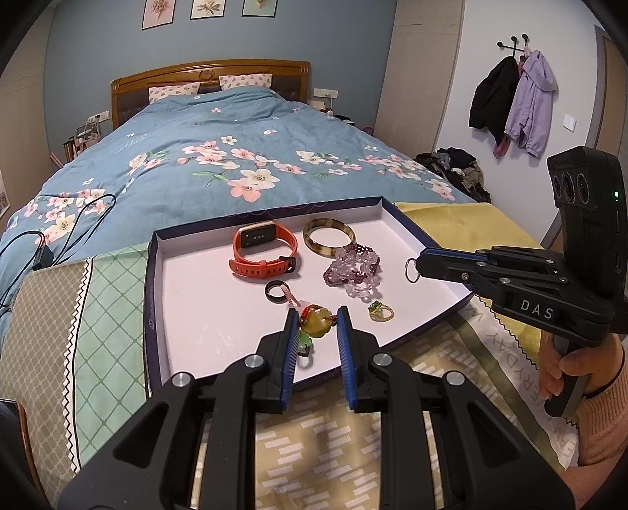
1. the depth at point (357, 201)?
Roughly 31.9 cm.
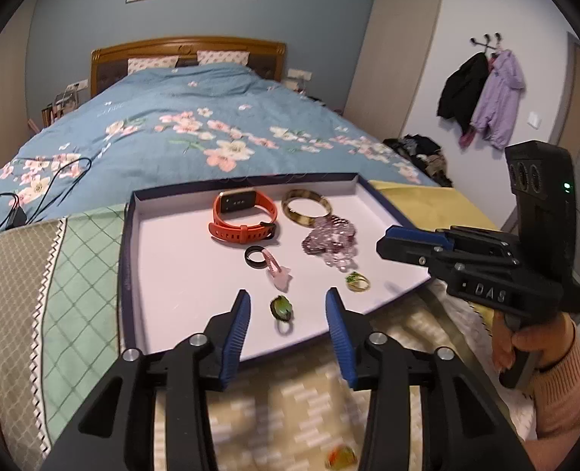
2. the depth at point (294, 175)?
Roughly 28.6 cm.
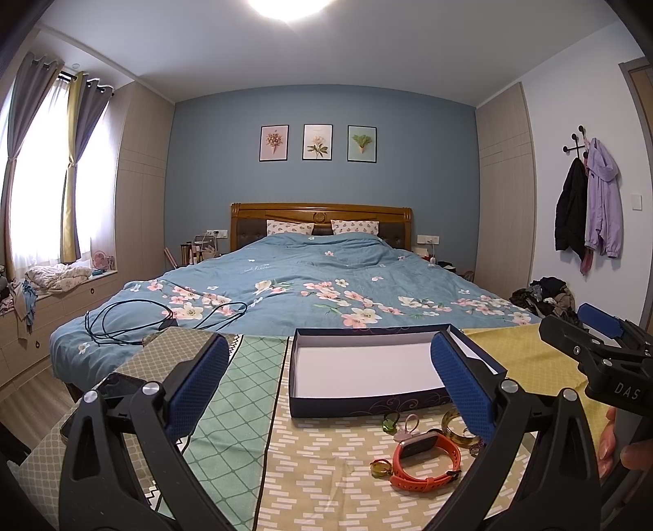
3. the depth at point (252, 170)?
Roughly 242.5 cm.
